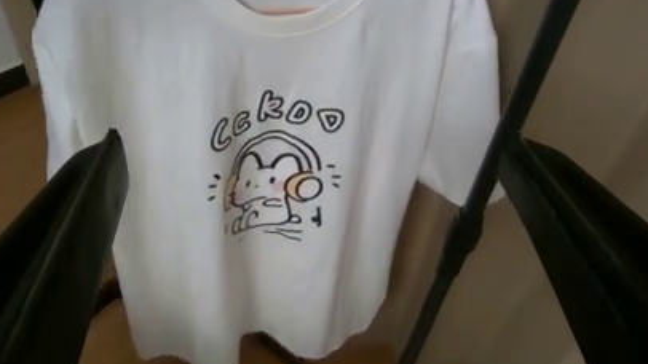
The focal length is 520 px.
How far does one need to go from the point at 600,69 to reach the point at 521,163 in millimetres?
572

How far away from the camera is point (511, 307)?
3.100 ft

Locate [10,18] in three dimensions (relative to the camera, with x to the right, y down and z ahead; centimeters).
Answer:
(-97.9, -51.2, 150.5)

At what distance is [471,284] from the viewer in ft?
3.209

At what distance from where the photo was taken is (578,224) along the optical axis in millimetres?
109

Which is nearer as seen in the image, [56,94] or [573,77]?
[56,94]

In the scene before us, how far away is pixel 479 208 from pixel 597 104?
240 millimetres

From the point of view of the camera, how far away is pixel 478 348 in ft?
3.499

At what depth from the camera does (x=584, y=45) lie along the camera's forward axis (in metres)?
0.603

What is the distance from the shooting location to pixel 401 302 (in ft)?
4.013

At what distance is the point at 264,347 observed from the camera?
4.152 feet

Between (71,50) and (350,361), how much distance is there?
103.2 cm

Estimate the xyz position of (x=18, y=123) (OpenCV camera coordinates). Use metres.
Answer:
(-1.042, -0.199, 1.652)

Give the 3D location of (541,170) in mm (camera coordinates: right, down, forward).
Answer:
(46, -3, 113)

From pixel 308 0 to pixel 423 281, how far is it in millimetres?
753

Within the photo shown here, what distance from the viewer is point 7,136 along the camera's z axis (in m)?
1.615

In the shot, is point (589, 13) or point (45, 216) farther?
point (589, 13)

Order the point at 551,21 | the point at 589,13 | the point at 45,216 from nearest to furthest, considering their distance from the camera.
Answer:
1. the point at 45,216
2. the point at 551,21
3. the point at 589,13

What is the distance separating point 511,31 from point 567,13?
326 mm

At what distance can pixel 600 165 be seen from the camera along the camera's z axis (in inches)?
26.93

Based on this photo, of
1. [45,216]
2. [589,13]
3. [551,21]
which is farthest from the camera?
[589,13]

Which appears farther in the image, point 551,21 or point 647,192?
point 647,192

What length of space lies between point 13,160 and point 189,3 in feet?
4.527
